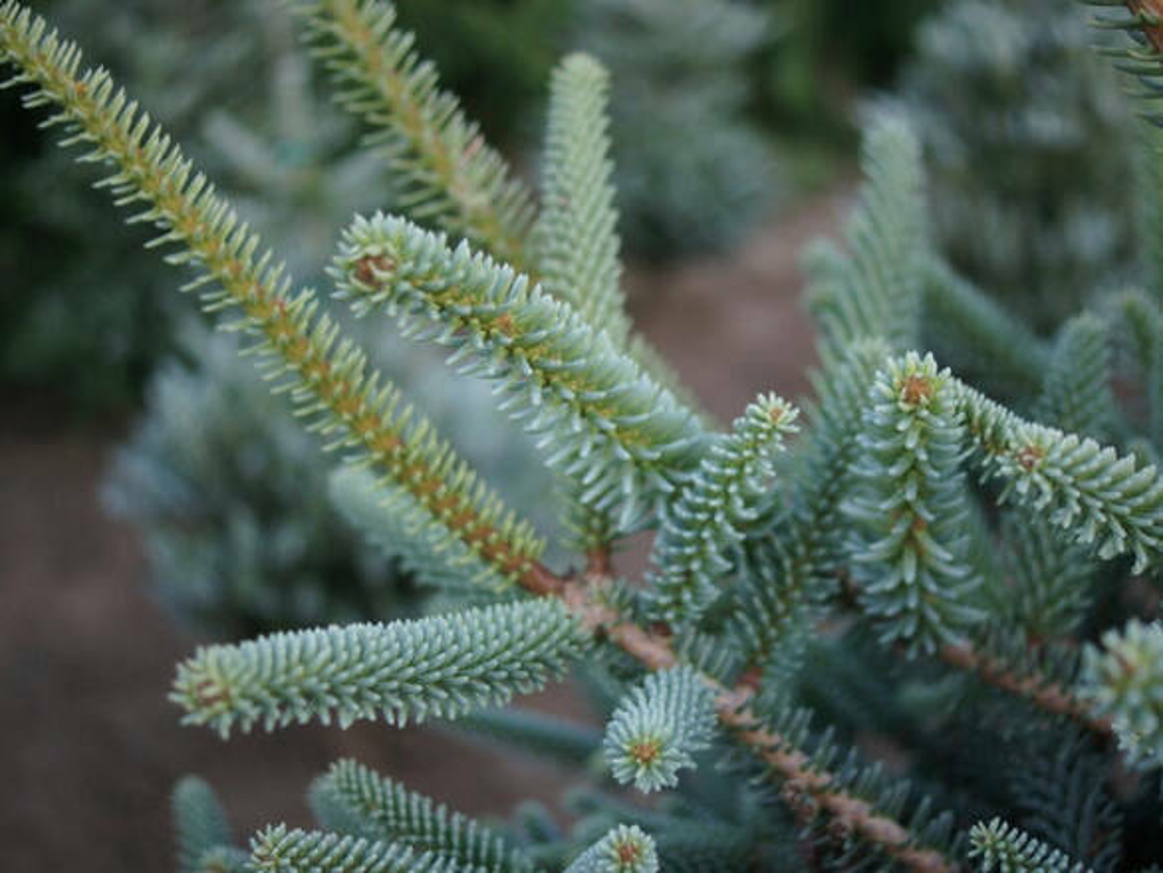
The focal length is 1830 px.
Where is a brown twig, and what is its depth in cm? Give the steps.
Location: (1025, 685)
Endpoints: (943, 647), (1110, 727)
Size in the image = sqrt((1110 - 943)^2 + (727 - 647)^2) = 185 px
Actual size ≈ 4.0 cm
Depth = focal length * actual size / size in the image = 1830 * 4.0 / 185 = 39.6 cm
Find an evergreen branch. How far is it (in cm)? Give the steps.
Location: (580, 237)
Endpoints: (576, 54), (592, 550)
Size in the image = sqrt((592 - 576)^2 + (550 - 54)^2) = 496 px
Actual size ≈ 10.9 cm
Depth = focal length * actual size / size in the image = 1830 * 10.9 / 496 = 40.2 cm
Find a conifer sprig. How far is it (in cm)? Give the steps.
Location: (378, 667)
Endpoints: (171, 695), (584, 643)
Size in the image = sqrt((584 - 171)^2 + (695 - 643)^2) = 416 px
Actual size ≈ 7.7 cm
Depth = focal length * actual size / size in the image = 1830 * 7.7 / 416 = 33.9 cm
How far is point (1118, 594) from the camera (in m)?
0.428
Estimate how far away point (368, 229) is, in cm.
32.6
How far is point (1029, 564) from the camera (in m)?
0.406
